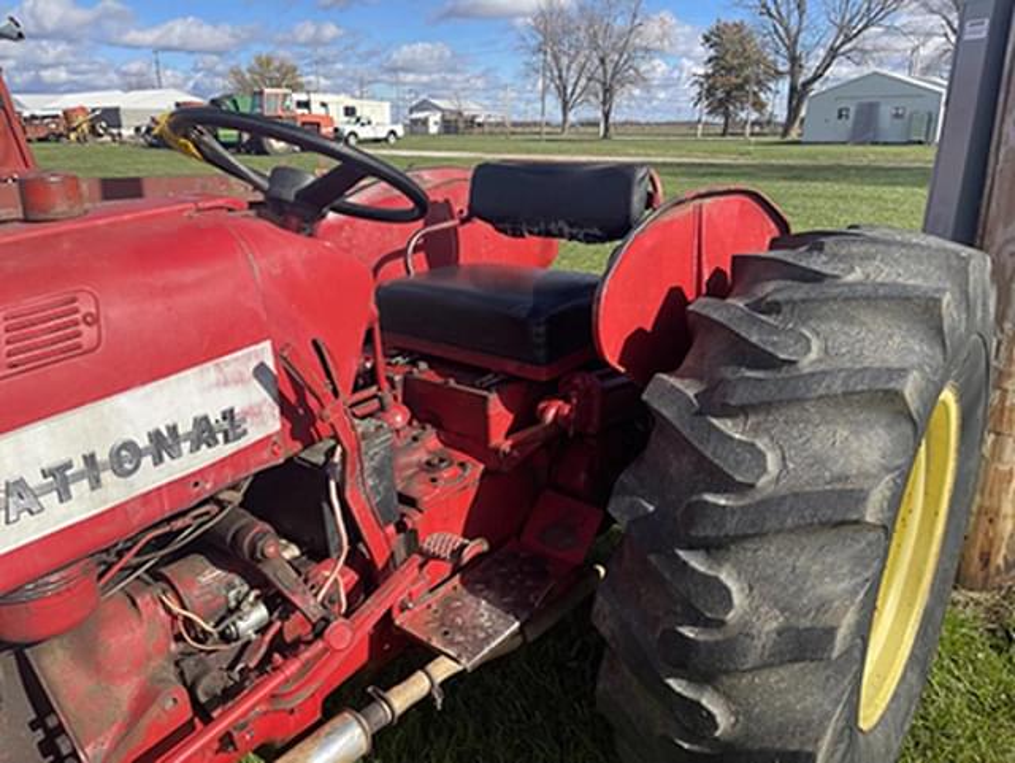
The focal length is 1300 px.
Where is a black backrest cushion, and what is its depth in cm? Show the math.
Location: (562, 199)
Opposite edges: (470, 197), (647, 202)
Size in pixels = sqrt((647 - 470)^2 + (202 - 197)^2) = 177 px
Real size: about 38.4 cm
Distance = focal length * real size / size in pixels = 1300 * 38.4 / 177 = 282.0 cm
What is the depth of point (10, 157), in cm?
281.6
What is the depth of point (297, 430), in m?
2.155
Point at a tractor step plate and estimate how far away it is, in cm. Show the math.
Location: (482, 605)
Opposite edges: (419, 640), (557, 563)
Size in pixels = sqrt((557 - 419)^2 + (640 - 563)^2) = 158 px
Real size: about 30.4 cm
Distance = focal length * real size / size in pixels = 1300 * 30.4 / 158 = 250.1 cm
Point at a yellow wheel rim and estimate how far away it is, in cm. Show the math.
Location: (911, 562)
Opposite edges: (869, 730), (952, 391)
Size in pixels = sqrt((952 - 869)^2 + (730 - 391)^2) = 349 px
Real size: about 71.4 cm
Distance = focal length * real size / size in pixels = 1300 * 71.4 / 349 = 266.0 cm
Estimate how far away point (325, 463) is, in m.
2.265
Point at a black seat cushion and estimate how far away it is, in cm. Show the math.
Location: (494, 311)
Opposite edges: (378, 303), (590, 318)
Size in pixels = sqrt((590 - 378)^2 + (318 - 303)^2) = 213 px
Real size: about 44.1 cm
Distance = focal length * real size / size in pixels = 1300 * 44.1 / 213 = 269.2 cm
